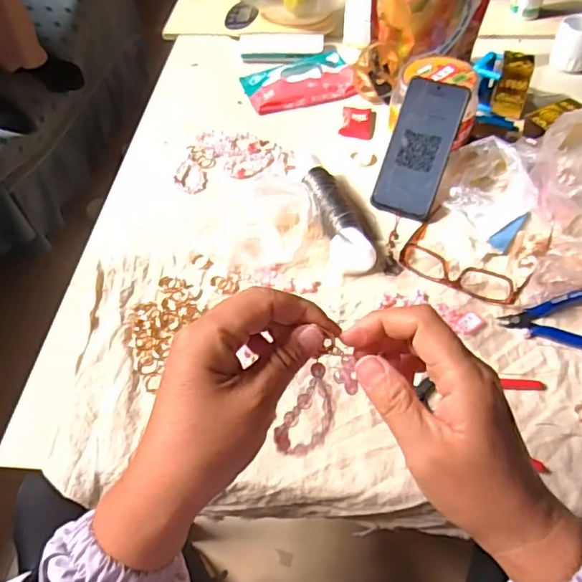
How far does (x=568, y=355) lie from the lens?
1.715ft

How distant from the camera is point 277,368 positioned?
286 mm

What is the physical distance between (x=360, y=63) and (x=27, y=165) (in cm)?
78.1

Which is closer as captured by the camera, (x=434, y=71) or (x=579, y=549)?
(x=579, y=549)

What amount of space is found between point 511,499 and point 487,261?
378 millimetres

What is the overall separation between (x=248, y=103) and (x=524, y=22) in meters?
0.53

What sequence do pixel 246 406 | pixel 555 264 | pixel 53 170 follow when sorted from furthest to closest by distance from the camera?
pixel 53 170 → pixel 555 264 → pixel 246 406

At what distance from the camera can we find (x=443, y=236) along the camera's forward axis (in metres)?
0.62

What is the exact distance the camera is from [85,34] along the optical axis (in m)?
1.35

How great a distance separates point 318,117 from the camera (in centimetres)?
77.0

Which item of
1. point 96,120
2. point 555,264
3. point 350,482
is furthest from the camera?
point 96,120

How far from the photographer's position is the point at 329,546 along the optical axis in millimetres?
898

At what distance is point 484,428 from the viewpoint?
0.26 metres

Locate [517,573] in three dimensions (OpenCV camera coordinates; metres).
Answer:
(0.114, 0.142, 0.267)

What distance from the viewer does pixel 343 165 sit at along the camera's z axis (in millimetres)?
709

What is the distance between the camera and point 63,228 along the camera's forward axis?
1305mm

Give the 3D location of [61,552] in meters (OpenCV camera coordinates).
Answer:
(-0.112, 0.128, 0.258)

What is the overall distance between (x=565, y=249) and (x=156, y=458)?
1.629 feet

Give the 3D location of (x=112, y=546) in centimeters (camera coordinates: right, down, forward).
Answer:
(-8.4, 12.1, 25.0)

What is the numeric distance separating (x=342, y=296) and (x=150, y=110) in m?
0.45

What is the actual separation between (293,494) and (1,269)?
3.072 ft

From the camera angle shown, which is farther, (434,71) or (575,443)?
(434,71)

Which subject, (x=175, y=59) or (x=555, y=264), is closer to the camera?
(x=555, y=264)
